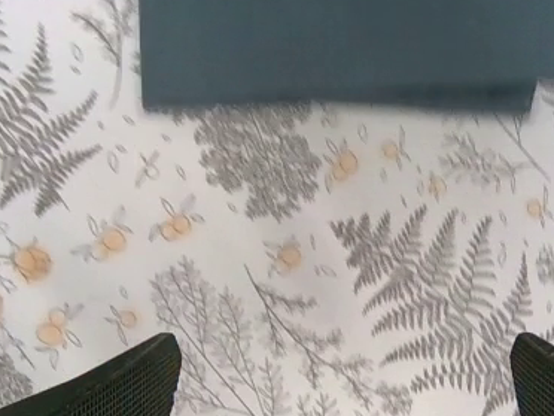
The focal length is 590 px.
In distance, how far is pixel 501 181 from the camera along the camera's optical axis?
12.56 inches

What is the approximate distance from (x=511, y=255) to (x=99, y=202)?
0.227 m

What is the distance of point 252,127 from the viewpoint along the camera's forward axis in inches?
12.80

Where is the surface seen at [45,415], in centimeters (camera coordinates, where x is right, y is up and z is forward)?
(-3.6, -3.3, 9.3)

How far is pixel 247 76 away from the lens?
1.049ft

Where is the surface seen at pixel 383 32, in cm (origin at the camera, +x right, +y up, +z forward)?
(5.7, 9.3, 31.7)

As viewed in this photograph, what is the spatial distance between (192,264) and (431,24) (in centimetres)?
18.1

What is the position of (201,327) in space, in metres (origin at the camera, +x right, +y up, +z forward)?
(-0.040, -0.065, 0.320)

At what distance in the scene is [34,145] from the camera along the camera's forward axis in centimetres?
32.8

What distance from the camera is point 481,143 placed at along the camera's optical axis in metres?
0.320

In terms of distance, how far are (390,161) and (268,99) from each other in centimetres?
7.4

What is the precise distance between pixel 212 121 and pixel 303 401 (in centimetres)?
16.0

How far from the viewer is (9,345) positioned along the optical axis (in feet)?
1.059

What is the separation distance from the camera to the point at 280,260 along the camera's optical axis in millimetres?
321

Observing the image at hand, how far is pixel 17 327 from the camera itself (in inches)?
12.73

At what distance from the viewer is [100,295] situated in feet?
1.059

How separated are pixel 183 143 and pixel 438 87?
0.140 m

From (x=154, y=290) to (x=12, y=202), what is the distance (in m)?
0.086
